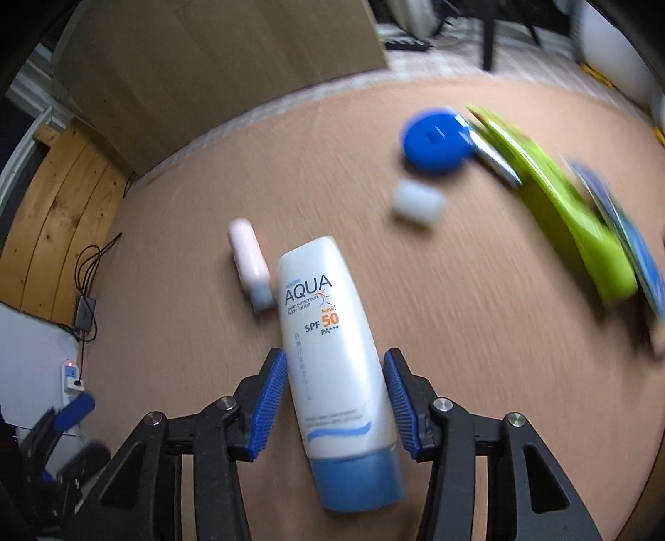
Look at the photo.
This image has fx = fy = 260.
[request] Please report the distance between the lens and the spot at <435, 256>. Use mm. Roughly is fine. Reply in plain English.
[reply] Somewhere near 125 mm.
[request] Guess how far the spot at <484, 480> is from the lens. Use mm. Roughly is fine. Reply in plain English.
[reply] Estimated at 84 mm.
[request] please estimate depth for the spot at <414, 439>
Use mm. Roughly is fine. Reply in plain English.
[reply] Its depth is about 66 mm.
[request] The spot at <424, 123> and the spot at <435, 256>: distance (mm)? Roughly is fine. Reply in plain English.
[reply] roughly 87 mm
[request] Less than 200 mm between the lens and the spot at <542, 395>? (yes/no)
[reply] yes
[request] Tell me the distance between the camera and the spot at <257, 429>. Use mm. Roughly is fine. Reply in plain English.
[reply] Around 71 mm.
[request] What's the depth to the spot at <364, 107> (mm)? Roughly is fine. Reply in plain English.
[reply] 186 mm or so.
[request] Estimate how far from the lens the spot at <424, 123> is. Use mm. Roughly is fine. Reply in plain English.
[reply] The camera is 130 mm from the spot at <424, 123>.
